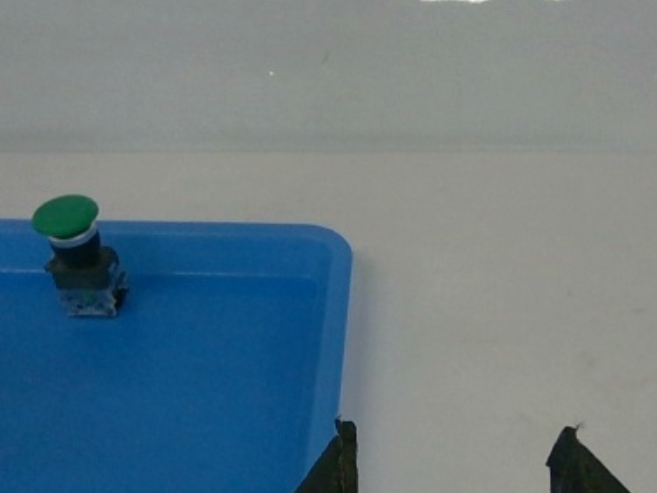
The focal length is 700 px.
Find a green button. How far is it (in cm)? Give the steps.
Location: (65, 215)
Edge pixels: (33, 227), (96, 206)
Span in pixels = √((96 − 33)² + (227 − 206)²) = 66 px
Actual span ≈ 3.7 cm
Distance = focal length × actual span / span in pixels = 700 × 3.7 / 66 = 39.2 cm
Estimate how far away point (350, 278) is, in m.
0.441
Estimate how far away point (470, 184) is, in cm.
58.3
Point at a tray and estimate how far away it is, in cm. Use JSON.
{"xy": [103, 458], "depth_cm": 37.6}
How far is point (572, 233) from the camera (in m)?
0.535
